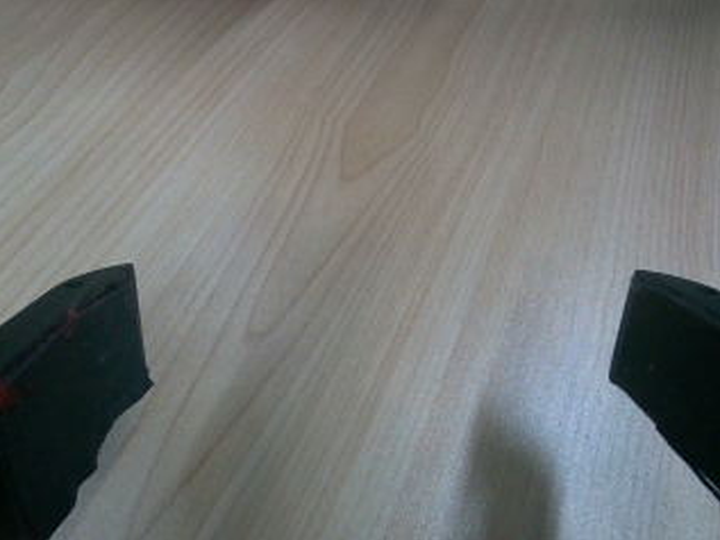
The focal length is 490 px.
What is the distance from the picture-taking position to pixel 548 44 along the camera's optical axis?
0.195 m

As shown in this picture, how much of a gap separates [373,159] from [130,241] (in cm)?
7.7

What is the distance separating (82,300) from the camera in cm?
7.1

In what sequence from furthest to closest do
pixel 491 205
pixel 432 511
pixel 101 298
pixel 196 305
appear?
pixel 491 205 → pixel 196 305 → pixel 432 511 → pixel 101 298

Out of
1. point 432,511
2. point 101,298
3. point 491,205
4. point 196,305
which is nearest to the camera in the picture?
point 101,298

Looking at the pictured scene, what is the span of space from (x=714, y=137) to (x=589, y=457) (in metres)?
0.125

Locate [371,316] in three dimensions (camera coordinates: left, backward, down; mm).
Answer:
(-3, -126, 12)

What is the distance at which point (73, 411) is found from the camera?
0.217ft

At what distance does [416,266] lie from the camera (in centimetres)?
13.5

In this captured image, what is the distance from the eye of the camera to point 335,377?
117mm

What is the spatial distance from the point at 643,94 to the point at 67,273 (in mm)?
199

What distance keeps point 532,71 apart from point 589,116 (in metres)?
0.028

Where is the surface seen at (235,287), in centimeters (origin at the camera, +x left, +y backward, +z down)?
(3.3, -12.8, 0.5)

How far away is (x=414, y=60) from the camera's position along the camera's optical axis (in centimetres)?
18.6

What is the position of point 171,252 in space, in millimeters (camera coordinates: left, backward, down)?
(52, -133, -5)

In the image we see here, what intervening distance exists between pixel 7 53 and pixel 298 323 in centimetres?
16.0

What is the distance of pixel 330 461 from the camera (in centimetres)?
10.6

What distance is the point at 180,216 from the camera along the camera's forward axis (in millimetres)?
140

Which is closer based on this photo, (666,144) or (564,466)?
(564,466)

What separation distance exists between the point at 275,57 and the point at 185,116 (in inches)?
1.72

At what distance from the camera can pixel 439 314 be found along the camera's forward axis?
12.8cm

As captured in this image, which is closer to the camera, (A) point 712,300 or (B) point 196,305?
(A) point 712,300
